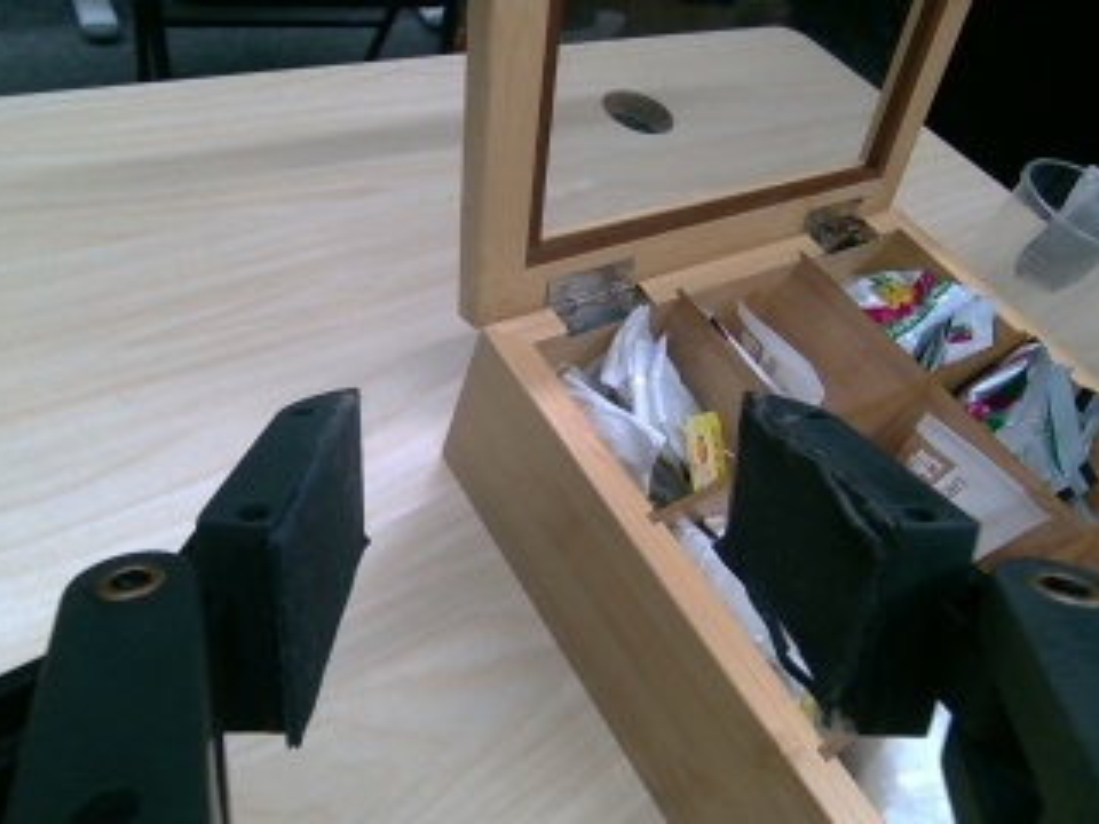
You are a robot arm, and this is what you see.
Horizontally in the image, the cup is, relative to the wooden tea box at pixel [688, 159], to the right.
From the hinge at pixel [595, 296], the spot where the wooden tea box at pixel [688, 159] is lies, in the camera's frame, 3.5 cm right, 5.1 cm up and 0.9 cm forward.
